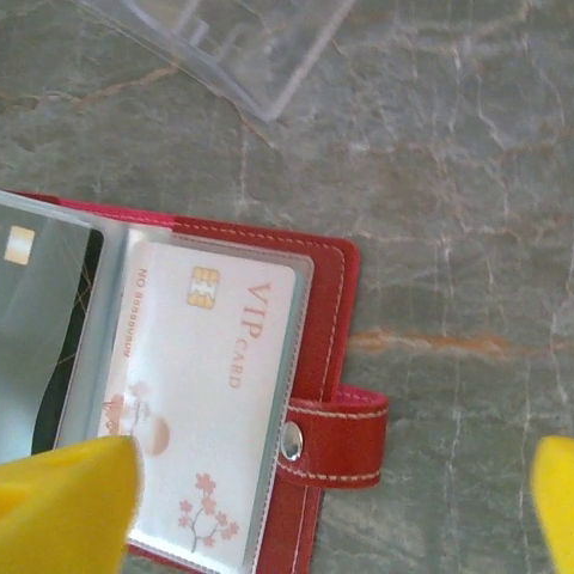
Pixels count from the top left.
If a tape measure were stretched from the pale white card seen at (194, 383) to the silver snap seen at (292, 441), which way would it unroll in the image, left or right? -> right
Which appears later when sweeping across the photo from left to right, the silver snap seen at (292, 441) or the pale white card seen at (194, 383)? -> the silver snap
